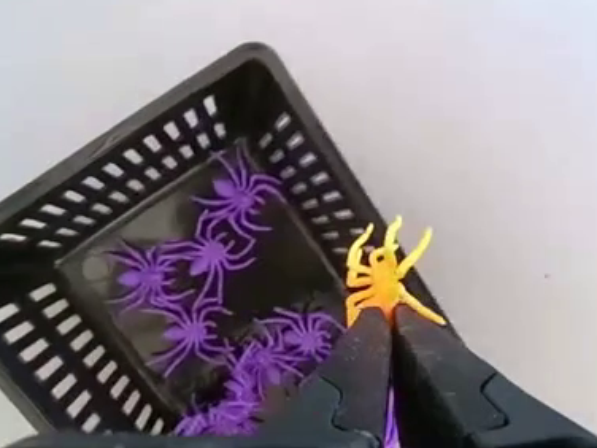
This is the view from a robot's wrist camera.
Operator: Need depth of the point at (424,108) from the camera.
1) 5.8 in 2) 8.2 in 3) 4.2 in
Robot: 2
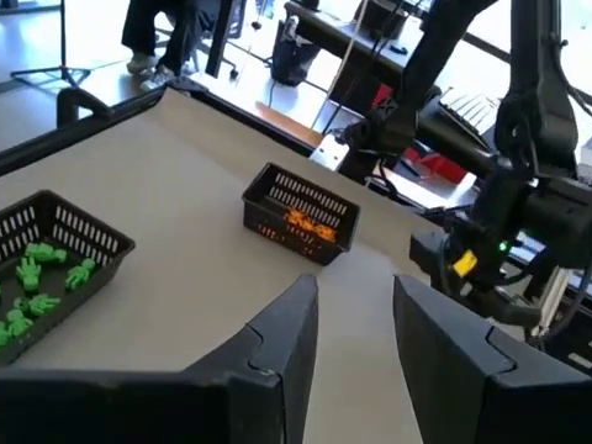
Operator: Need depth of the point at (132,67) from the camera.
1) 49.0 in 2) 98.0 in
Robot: 2
